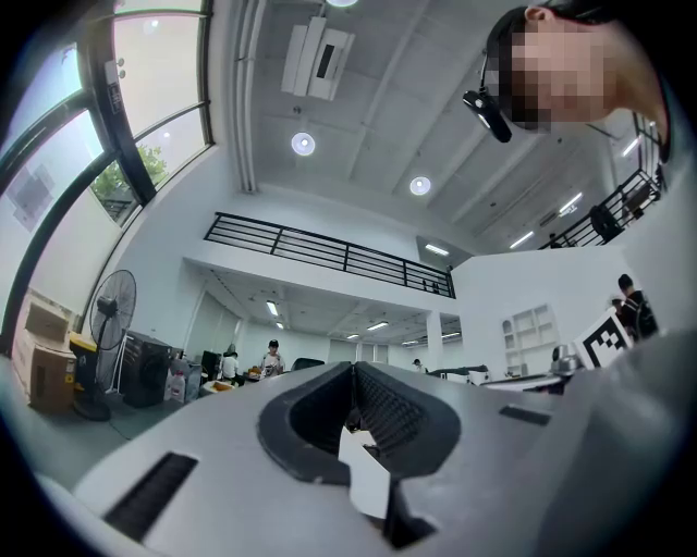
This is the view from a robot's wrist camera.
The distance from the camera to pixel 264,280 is 276.5 centimeters.
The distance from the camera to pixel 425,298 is 349.7 centimeters.
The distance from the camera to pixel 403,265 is 388.7 centimeters.
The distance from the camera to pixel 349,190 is 436.3 centimeters.
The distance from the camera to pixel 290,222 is 355.6 centimeters.
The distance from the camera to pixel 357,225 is 411.6 centimeters.
